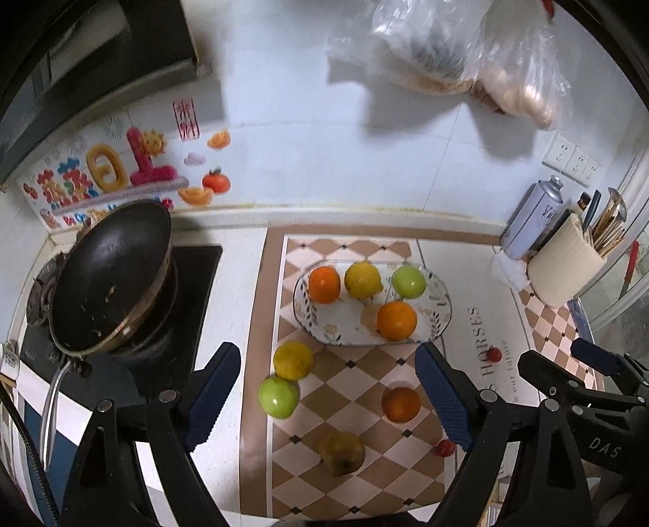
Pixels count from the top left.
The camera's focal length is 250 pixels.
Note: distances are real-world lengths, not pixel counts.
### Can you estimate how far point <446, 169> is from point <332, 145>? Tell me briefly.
I'd say 23.6 cm.

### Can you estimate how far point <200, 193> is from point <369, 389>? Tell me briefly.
I'd say 50.4 cm.

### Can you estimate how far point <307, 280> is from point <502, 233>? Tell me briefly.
I'd say 55.1 cm.

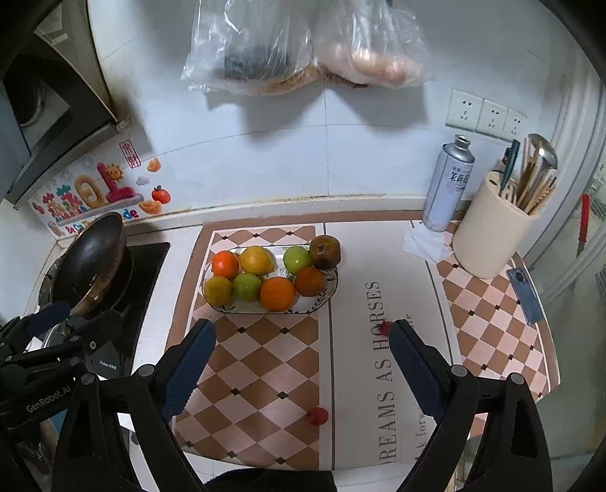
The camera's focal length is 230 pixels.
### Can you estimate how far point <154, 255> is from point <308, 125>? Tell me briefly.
I'd say 52.0 cm.

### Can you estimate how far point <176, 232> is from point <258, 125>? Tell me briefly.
I'd say 39.5 cm.

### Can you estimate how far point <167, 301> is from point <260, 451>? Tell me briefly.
I'd say 38.0 cm.

